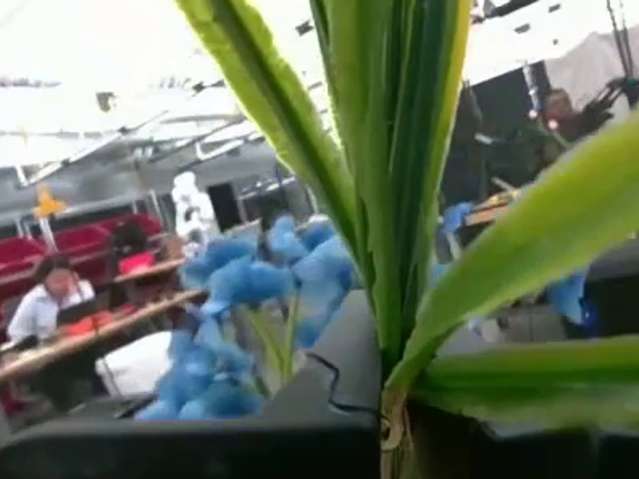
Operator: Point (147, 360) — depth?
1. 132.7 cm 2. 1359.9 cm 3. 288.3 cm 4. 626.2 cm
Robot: 3
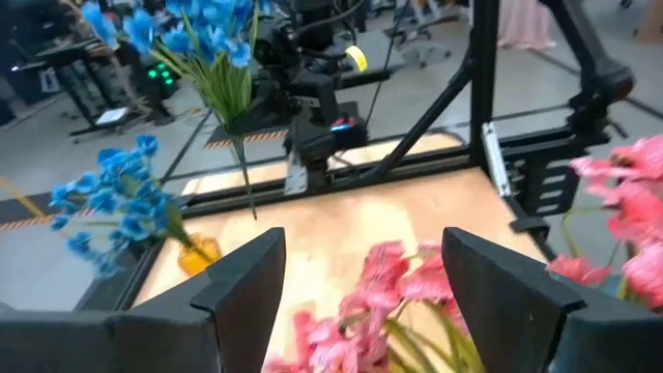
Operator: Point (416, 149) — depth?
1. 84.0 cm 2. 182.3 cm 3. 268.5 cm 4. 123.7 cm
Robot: 1
